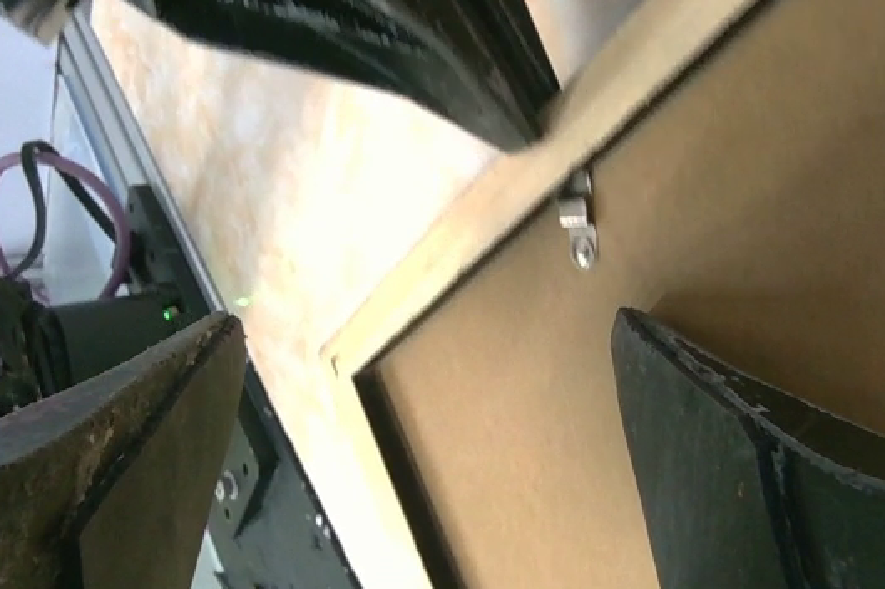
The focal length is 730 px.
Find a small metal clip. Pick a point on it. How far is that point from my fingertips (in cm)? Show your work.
Where the fingertips would meet: pixel (428, 325), depth: about 14.9 cm
Small metal clip: pixel (578, 213), depth: about 15.8 cm
Forward = object depth - fingertip depth = 15.8 - 14.9 = 0.9 cm
Right of the fingertips: about 3.2 cm
Down from the fingertips: about -2.3 cm
Total distance = sqrt(forward^2 + right^2 + down^2) = sqrt(0.9^2 + 3.2^2 + (-2.3)^2) = 4.0 cm
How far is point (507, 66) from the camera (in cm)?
13.7
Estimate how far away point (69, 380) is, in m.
0.323
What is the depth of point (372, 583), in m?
0.270
